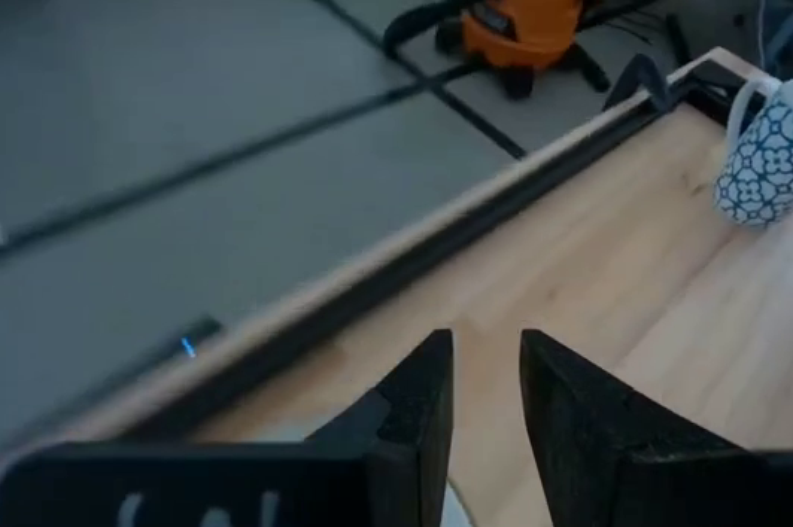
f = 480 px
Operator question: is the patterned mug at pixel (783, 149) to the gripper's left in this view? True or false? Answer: False
